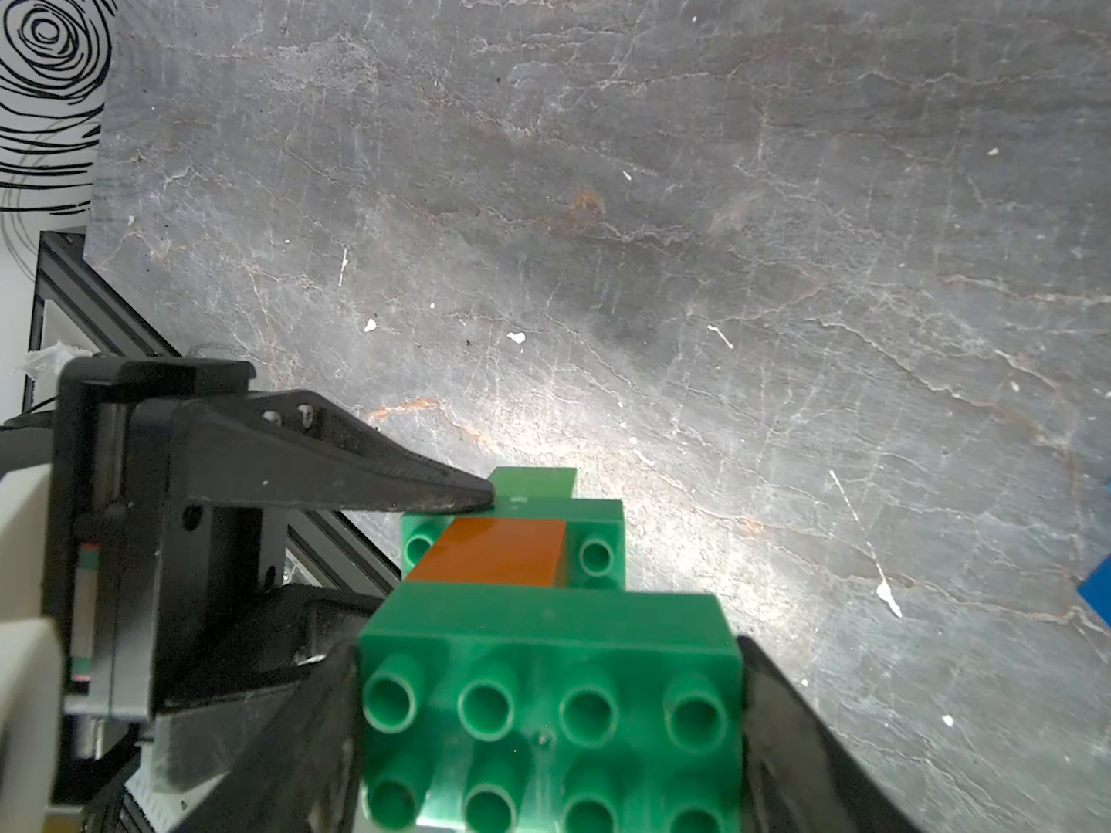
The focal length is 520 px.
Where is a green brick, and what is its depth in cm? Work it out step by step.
Pixel: (552, 706)
Opposite edges: (364, 707), (740, 710)
Apparent size = √((740 − 364)² + (710 − 707)²) = 376 px
Real size ≈ 6.0 cm
Depth = focal length × real size / apparent size = 520 × 6.0 / 376 = 8.3 cm
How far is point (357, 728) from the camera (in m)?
0.086
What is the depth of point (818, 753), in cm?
6.6
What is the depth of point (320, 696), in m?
0.077
